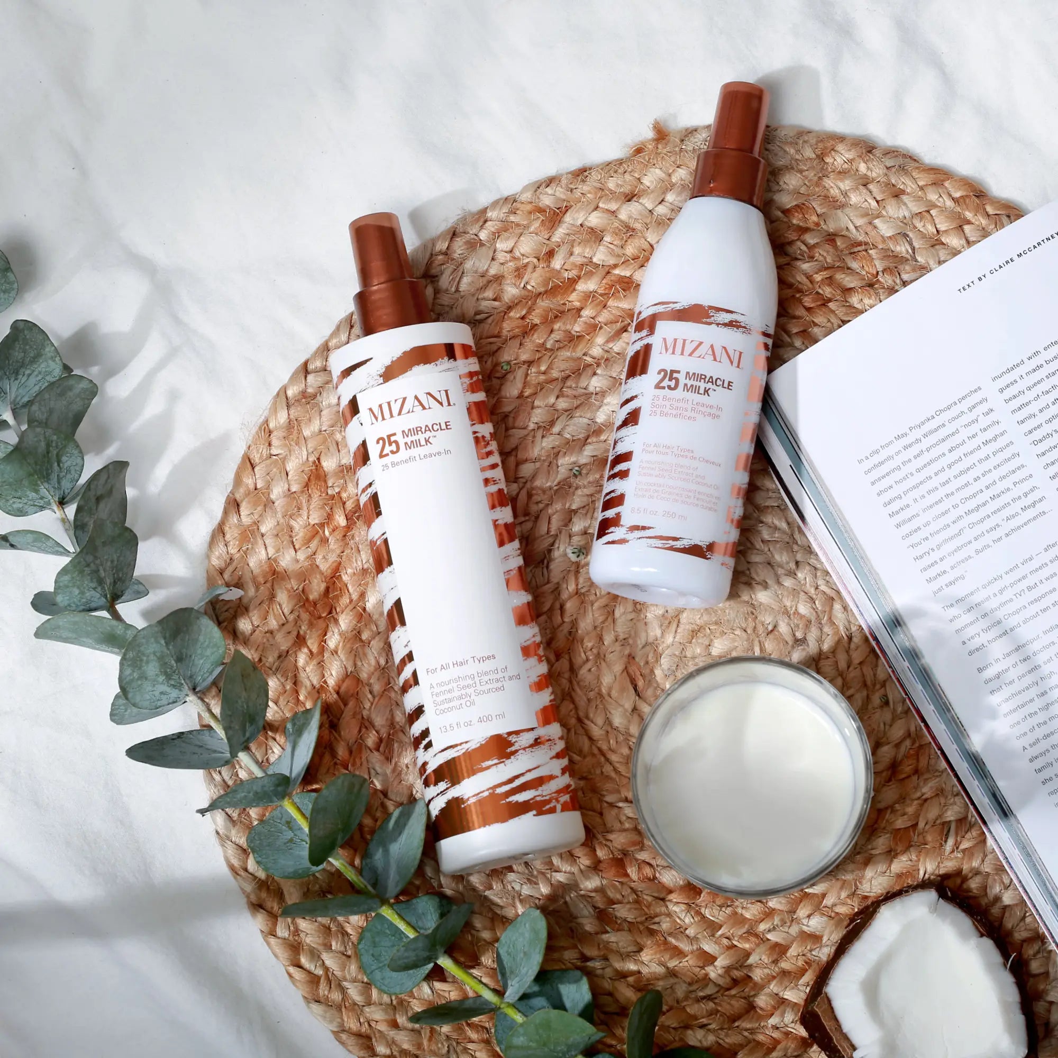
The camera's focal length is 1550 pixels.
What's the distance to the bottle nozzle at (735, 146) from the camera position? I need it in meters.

It's roughly 0.578 meters from the lens.

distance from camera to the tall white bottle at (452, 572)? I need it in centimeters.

Depth: 57.1 centimeters.

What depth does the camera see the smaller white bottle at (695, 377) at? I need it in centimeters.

It's roughly 57.2 centimeters from the lens.

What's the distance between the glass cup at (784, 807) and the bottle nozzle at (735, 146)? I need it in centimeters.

I get 24.6 centimeters.

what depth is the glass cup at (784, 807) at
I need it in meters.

0.573 meters, roughly.

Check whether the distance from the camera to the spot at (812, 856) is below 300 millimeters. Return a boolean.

false

